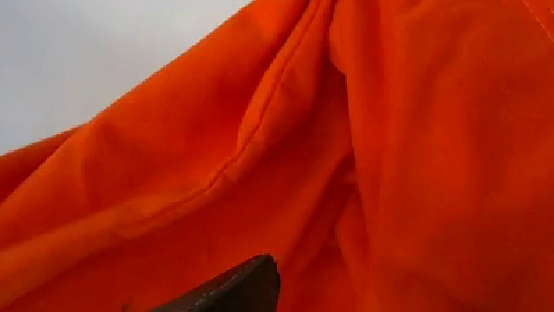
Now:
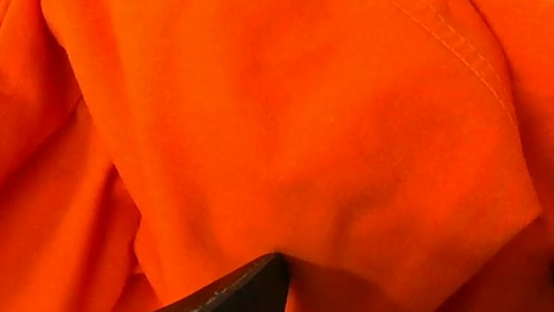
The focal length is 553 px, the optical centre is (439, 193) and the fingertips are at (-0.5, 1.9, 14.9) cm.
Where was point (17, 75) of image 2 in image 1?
[303, 79]
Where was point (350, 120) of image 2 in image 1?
[553, 180]
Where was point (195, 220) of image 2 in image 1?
[410, 226]
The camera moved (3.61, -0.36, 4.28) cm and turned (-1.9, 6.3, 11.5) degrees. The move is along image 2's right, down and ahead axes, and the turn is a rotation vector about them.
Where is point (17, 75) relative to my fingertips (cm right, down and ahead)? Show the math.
Match in image 1: (303, 79)
Lens distortion: small
Corrected for the turn = (303, 79) rotated by (1.9, -6.3, -11.5) degrees = (213, 92)
Disparity in x = 213 - 17 = 196 px
Pixels from centre = 213 - 439 = -226 px
Depth = (focal length * move right - pixels from centre * move ahead) / disparity = (553 * 3.61 - (-226) * 4.28) / 196 = (1996.33 - (-967.28)) / 196 = 2963.61 / 196 = 15.1 cm
Right of the camera ≈ -11.7 cm
Down from the camera ≈ -3.3 cm
From the fingertips = (right, down, depth) - fingertips = (-11.7, -3.3, 15.1) - (-0.5, 1.9, 14.9) = (-11.2, -5.2, 0.2) cm
Between the fingers? no
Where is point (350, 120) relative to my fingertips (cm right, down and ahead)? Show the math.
Match in image 1: (553, 180)
Lens distortion: small
Corrected for the turn = (553, 180) rotated by (1.9, -6.3, -11.5) degrees = (485, 146)
Disparity in x = 485 - 350 = 135 px
Pixels from centre = 485 - 439 = 46 px
Depth = (focal length * move right - pixels from centre * move ahead) / disparity = (553 * 3.61 - 46 * 4.28) / 135 = (1996.33 - 196.88) / 135 = 1799.45 / 135 = 13.3 cm
Right of the camera = (x - centre x) * depth / focal length = (350 - 439) * 13.3 / 553 = -2.1 cm
Down from the camera = (y - centre y) * depth / focal length = (120 - 193) * 13.3 / 553 = -1.8 cm
From the fingertips = (right, down, depth) - fingertips = (-2.1, -1.8, 13.3) - (-0.5, 1.9, 14.9) = (-1.6, -3.7, -1.6) cm
Between the fingers? no
